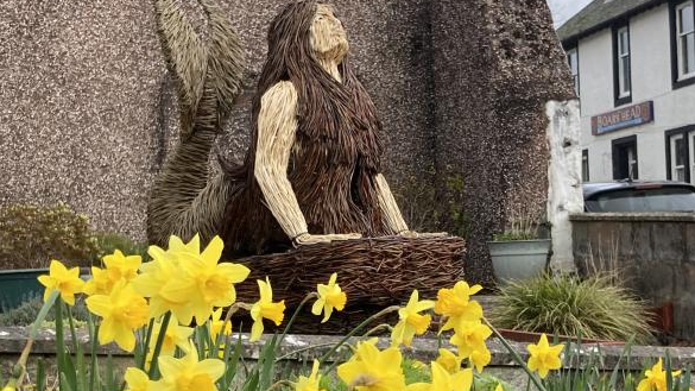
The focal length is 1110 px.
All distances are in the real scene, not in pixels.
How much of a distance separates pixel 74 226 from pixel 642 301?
4082mm

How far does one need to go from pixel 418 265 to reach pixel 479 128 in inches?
225

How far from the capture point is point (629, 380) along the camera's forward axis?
2139 mm

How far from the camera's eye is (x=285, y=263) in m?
4.09

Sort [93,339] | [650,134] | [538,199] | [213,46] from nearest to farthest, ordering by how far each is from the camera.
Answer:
[93,339]
[213,46]
[538,199]
[650,134]

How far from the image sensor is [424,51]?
1089 centimetres

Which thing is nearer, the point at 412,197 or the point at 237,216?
the point at 237,216

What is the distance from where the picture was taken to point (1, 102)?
28.6 ft

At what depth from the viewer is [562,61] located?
9335 millimetres

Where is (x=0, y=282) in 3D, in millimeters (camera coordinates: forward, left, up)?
(7045, 2198, -549)

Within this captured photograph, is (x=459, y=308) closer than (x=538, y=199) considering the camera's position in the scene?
Yes

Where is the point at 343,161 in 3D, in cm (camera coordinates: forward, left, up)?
(434, 1, 13)

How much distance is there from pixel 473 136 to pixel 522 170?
0.67m

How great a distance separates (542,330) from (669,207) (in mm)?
4355

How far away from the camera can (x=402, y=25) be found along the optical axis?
35.5 ft

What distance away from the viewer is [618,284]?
308 inches

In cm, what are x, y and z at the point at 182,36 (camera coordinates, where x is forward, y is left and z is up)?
(568, 84, 81)

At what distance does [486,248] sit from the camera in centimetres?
977

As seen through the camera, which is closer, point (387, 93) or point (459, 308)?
point (459, 308)

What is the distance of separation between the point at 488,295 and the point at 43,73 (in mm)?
4092

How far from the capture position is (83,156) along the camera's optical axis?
9.19 meters

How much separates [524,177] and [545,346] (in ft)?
24.9

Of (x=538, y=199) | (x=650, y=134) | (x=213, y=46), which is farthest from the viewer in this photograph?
(x=650, y=134)
